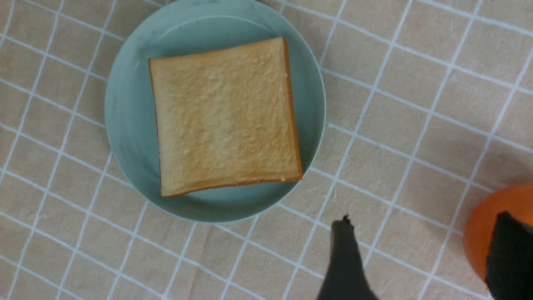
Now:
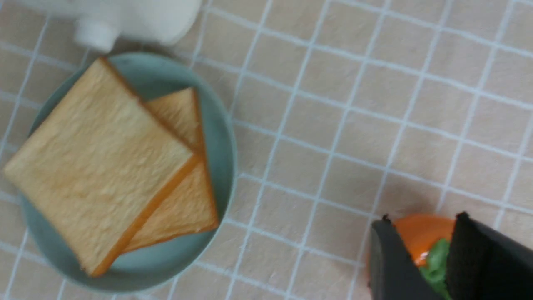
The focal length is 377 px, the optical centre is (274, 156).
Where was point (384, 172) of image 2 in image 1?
[488, 139]
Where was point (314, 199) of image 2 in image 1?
[409, 158]
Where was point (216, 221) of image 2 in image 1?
[302, 172]
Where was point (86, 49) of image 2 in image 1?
out of view
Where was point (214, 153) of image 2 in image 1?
[303, 100]
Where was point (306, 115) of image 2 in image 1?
[407, 69]
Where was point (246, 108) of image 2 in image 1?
[342, 56]
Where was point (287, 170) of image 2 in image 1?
[380, 126]
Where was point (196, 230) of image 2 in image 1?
[282, 179]
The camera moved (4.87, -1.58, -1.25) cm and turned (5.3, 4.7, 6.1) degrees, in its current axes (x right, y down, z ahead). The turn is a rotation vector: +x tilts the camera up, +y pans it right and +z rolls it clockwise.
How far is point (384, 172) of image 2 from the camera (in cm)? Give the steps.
Match in image 1: (488, 139)
Lens distortion: small
Without the rotation = (488, 139) rotated by (-5.3, -4.7, -6.1) degrees = (447, 154)
Parallax in x = 447 - 384 = 63 px
Pixels from centre = 447 - 274 = 173 px
Depth = (focal length * move right - pixels from centre * move ahead) / parallax = (377 * 4.87 - 173 * (-1.25)) / 63 = (1835.99 - (-216.25)) / 63 = 2052.24 / 63 = 32.6 cm
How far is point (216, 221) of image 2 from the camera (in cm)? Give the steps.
Match in image 1: (302, 172)
Lens distortion: small
Without the rotation = (302, 172) rotated by (-5.3, -4.7, -6.1) degrees = (275, 206)
Parallax in x = 275 - 216 = 59 px
Pixels from centre = 275 - 274 = 1 px
Depth = (focal length * move right - pixels from centre * move ahead) / parallax = (377 * 4.87 - 1 * (-1.25)) / 59 = (1835.99 - (-1.25)) / 59 = 1837.24 / 59 = 31.1 cm
